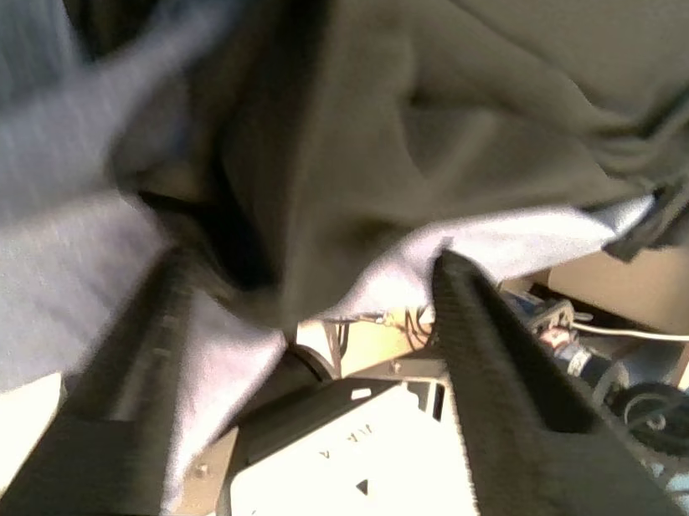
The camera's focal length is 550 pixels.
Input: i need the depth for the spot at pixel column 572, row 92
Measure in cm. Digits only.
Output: 28.4
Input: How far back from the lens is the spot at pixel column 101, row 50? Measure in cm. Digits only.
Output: 12.3
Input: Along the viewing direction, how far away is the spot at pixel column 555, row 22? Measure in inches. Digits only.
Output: 10.3
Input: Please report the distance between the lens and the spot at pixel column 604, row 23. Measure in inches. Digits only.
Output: 11.6
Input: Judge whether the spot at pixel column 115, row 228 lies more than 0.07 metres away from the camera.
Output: Yes
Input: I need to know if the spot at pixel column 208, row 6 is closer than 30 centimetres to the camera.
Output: Yes
